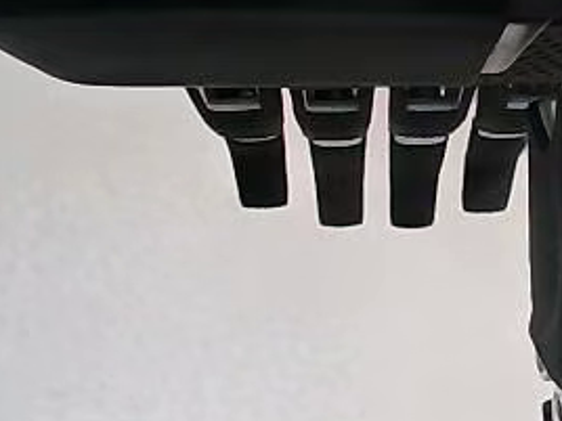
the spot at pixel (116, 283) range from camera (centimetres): 70
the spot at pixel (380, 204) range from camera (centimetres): 87
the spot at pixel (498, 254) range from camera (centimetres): 90
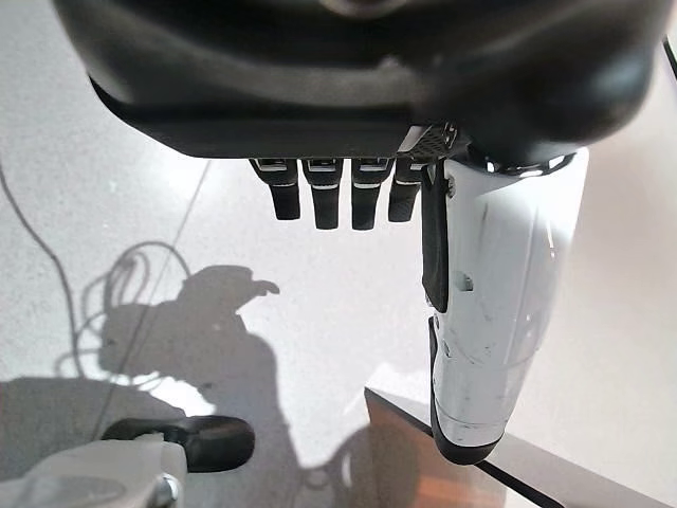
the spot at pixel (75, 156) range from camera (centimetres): 50
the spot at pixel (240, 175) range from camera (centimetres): 59
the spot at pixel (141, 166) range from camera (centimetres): 53
